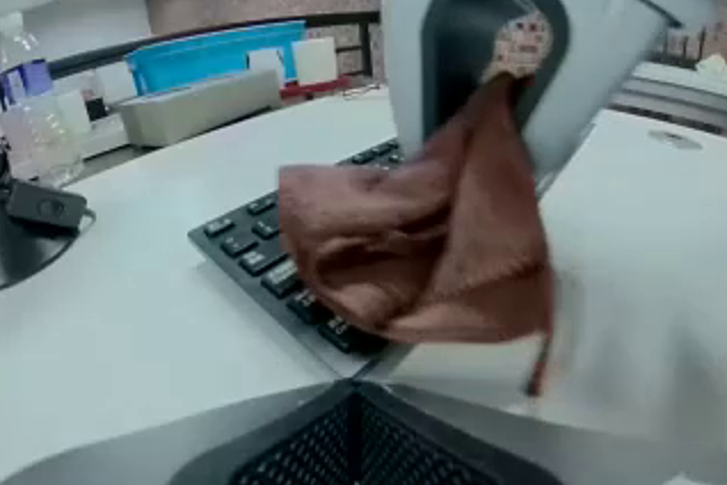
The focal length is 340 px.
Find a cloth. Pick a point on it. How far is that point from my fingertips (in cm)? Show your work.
Where the fingertips would meet: pixel (375, 373), depth ≈ 11.0 cm
Cloth: pixel (428, 236), depth ≈ 10.7 cm
Forward = object depth - fingertip depth = 10.7 - 11.0 = -0.3 cm
Right of the fingertips ≈ 1.6 cm
Down from the fingertips ≈ -4.6 cm
Total distance = sqrt(forward^2 + right^2 + down^2) = sqrt((-0.3)^2 + 1.6^2 + (-4.6)^2) = 4.9 cm
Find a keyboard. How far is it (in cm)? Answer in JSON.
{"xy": [257, 245], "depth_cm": 16.8}
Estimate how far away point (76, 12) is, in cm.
380.7
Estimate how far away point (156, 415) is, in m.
0.110
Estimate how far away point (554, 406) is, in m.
0.100
